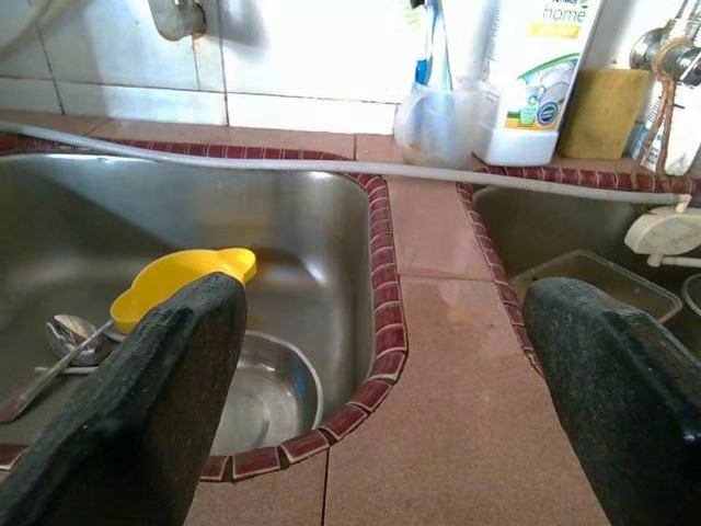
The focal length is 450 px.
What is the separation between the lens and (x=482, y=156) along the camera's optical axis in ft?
1.473

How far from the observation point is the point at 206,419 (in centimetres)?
7.8

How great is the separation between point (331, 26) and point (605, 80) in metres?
0.286

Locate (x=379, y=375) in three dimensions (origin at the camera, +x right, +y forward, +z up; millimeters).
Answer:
(15, 222, -59)

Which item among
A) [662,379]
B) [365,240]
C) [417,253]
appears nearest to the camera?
[662,379]

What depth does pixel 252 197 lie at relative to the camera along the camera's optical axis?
0.460m

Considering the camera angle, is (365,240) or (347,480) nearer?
(347,480)

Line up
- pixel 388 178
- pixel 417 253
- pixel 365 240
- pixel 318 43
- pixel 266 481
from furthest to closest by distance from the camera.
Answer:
pixel 318 43
pixel 388 178
pixel 365 240
pixel 417 253
pixel 266 481

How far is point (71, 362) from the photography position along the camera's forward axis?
0.405 meters

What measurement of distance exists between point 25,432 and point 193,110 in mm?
353

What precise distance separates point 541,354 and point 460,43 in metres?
0.443

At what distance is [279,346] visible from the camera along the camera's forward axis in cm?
40.8

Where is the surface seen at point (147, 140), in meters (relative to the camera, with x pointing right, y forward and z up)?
(-0.211, 0.459, 0.123)

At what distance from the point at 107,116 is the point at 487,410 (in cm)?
51.4

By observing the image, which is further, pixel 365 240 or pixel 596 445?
pixel 365 240

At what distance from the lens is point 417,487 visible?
0.171m

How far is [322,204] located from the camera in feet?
1.474

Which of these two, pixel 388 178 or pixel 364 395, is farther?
pixel 388 178

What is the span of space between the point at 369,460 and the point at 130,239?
1.354 ft

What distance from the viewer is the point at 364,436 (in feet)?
0.619

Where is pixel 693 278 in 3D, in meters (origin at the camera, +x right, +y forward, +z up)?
(0.370, 0.470, -0.022)

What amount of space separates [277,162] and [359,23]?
171 mm

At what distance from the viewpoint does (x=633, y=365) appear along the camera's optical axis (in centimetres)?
6.7
